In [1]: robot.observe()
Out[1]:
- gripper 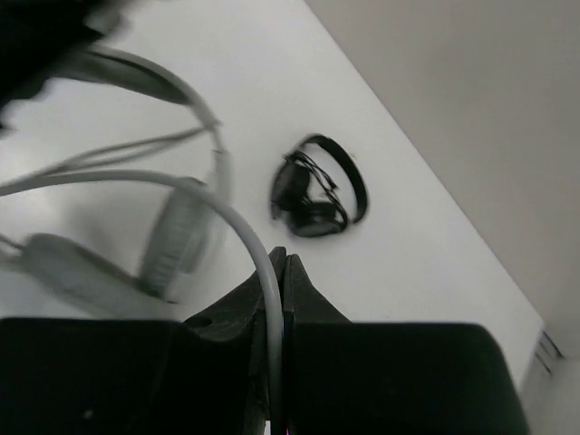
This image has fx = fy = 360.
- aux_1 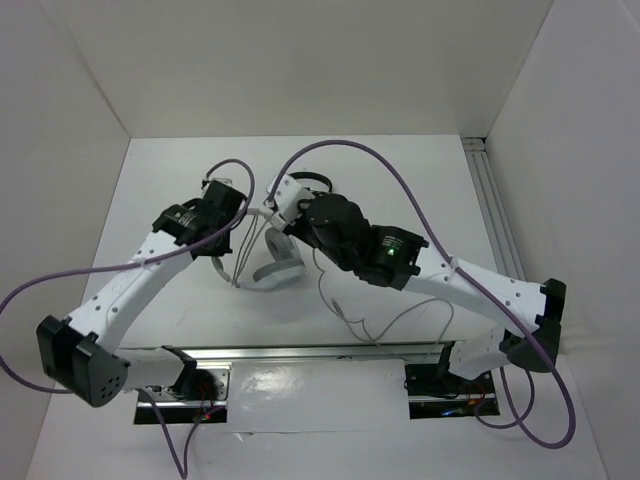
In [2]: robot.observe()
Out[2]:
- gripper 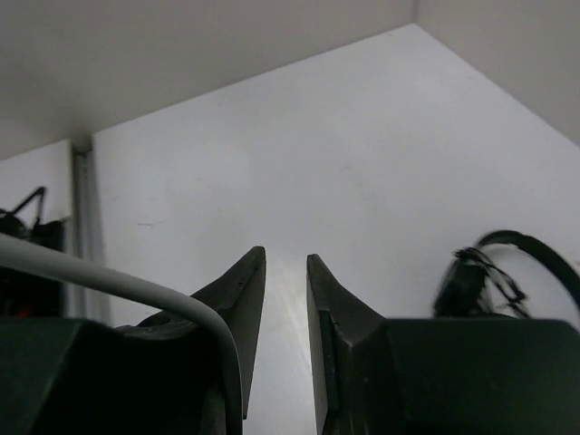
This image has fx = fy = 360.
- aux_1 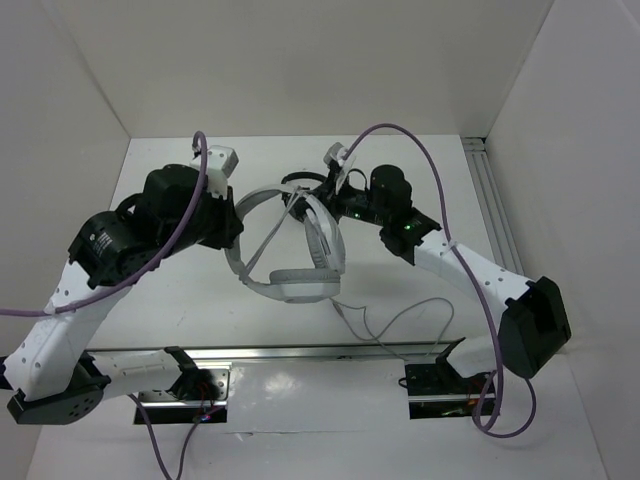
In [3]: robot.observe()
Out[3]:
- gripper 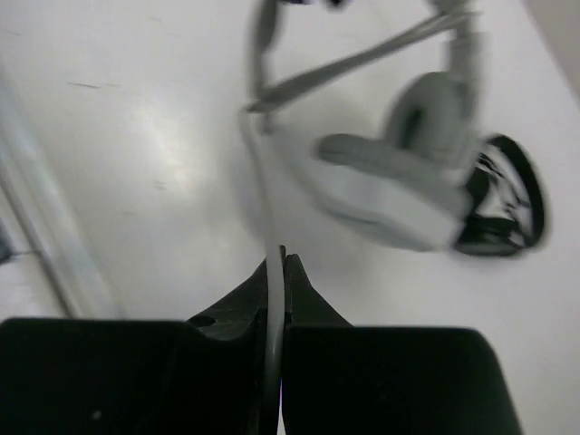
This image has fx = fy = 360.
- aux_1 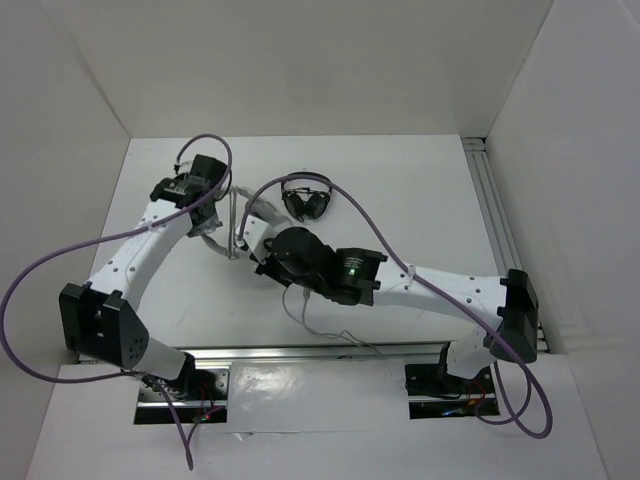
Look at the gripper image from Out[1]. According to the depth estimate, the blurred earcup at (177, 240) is 272 millimeters from the camera.
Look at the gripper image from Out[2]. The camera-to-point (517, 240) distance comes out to 422 millimeters.
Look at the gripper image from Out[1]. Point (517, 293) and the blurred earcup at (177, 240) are 720 millimeters apart.
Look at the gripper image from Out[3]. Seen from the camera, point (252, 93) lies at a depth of 411 millimeters.
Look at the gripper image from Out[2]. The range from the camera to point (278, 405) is 370 millimeters.
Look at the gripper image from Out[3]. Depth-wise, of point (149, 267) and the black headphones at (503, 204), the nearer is point (149, 267).
